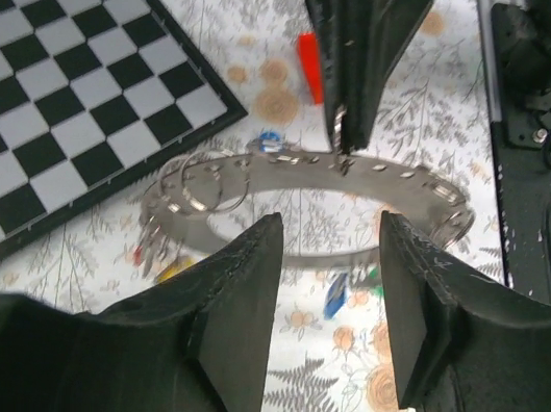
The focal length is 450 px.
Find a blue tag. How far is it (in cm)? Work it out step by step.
Pixel: (333, 305)
Edges: (331, 317), (340, 273)
Size in the image = √((340 - 331)² + (317 - 273)²) = 45 px
Real size ≈ 3.9 cm
Distance from the camera = focal length · real size / size in the image = 450 · 3.9 / 45 = 39.0 cm
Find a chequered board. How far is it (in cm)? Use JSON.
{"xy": [57, 88], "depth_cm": 42.0}
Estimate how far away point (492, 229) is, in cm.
44.9
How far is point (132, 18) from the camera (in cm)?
46.1
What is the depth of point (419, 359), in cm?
7.5
